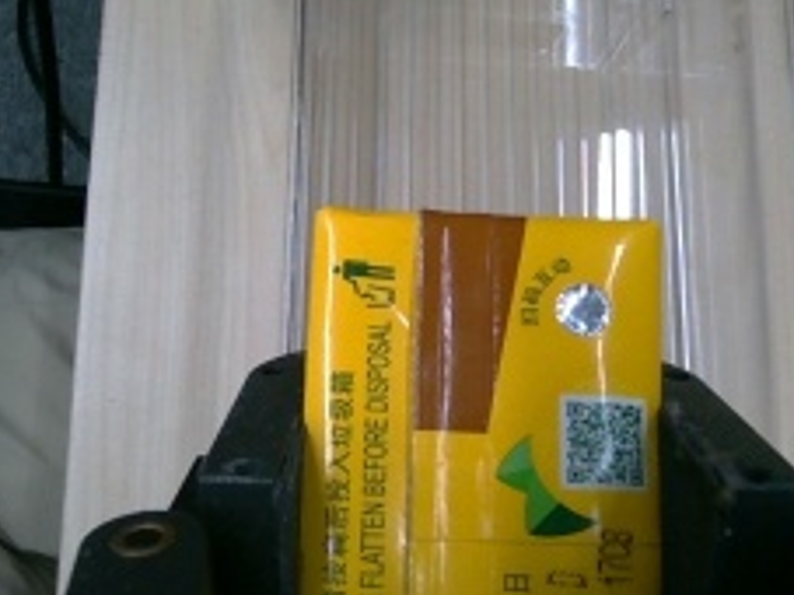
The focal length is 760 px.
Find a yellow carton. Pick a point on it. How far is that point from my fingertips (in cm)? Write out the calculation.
Where the fingertips would meet: pixel (450, 412), depth ~ 11.2 cm
Yellow carton: pixel (480, 519), depth ~ 7.0 cm
Ahead = object depth - fingertip depth = 7.0 - 11.2 = -4.2 cm
Right of the fingertips ~ -0.1 cm
Down from the fingertips ~ 0.7 cm
Total distance = sqrt(ahead**2 + right**2 + down**2) = sqrt((-4.2)**2 + (-0.1)**2 + 0.7**2) = 4.3 cm
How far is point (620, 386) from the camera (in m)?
0.073
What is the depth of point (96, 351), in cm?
27.0
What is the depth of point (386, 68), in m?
0.301
